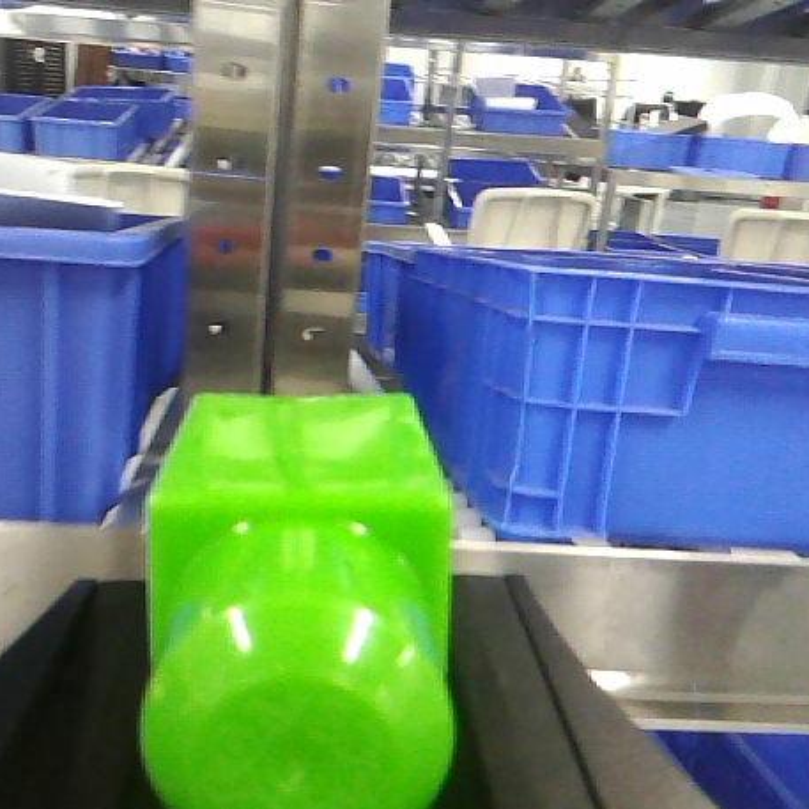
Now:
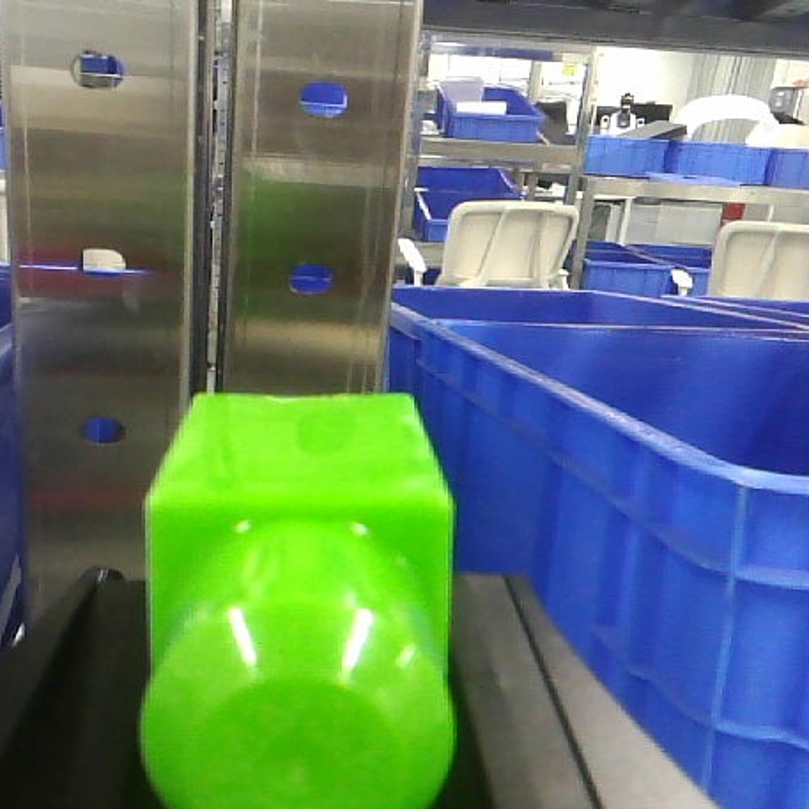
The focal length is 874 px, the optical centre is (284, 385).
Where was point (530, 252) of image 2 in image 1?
[548, 236]
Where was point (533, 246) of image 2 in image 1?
[552, 231]
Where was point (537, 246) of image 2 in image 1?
[555, 231]
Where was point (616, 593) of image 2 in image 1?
[497, 363]
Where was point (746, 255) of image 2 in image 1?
[751, 241]
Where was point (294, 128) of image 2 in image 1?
[320, 97]
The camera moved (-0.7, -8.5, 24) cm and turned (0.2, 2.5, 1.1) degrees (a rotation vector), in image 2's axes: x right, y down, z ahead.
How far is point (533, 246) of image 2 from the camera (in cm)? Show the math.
Match in image 1: (552, 231)
Lens distortion: small
With the camera's turn undone = (552, 231) rotated by (-0.2, -2.5, -1.1) degrees = (508, 231)
Parallax in x = 508 − 533 = -25 px
Pixels from centre = 508 − 284 = 224 px
Depth = (focal length × move right − pixels from centre × move ahead) ÷ parallax = (874 × (-0.7) − 224 × 24) ÷ (-25) = (-611.8 − 5376) ÷ (-25) = -5987.8 ÷ (-25) = 239.5 cm
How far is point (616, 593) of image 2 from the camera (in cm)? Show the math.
Match in image 1: (497, 363)
Lens distortion: small
With the camera's turn undone = (497, 363) rotated by (-0.2, -2.5, -1.1) degrees = (457, 363)
Parallax in y = 363 − 593 = -230 px
Pixels from centre = 363 − 385 = -22 px
Depth = (focal length × move down − pixels from centre × move ahead) ÷ parallax = (874 × (-8.5) − (-22) × 24) ÷ (-230) = (-7429 − (-528)) ÷ (-230) = -6901 ÷ (-230) = 30.0 cm
